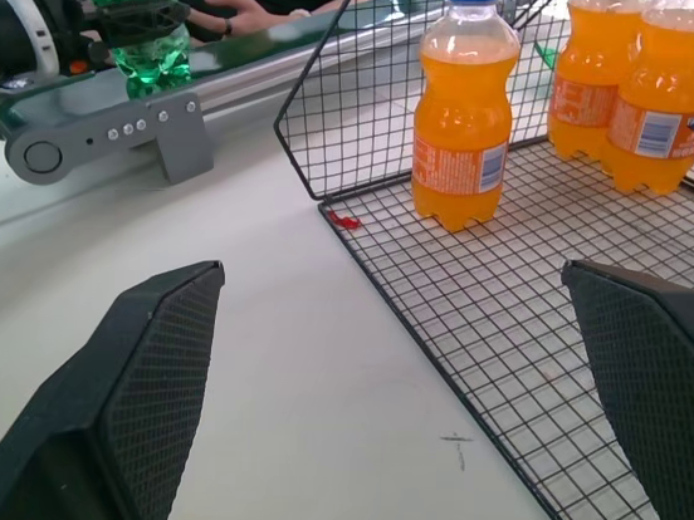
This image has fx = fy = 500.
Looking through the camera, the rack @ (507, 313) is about 28.7 centimetres away.
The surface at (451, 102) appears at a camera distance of 29.1 centimetres.
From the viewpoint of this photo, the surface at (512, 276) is 31.0 centimetres away.
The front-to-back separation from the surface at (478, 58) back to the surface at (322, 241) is 7.1 centimetres.
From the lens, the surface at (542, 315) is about 28.4 centimetres away.
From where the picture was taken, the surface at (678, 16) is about 29.2 centimetres away.
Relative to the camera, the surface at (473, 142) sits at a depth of 30.3 centimetres.
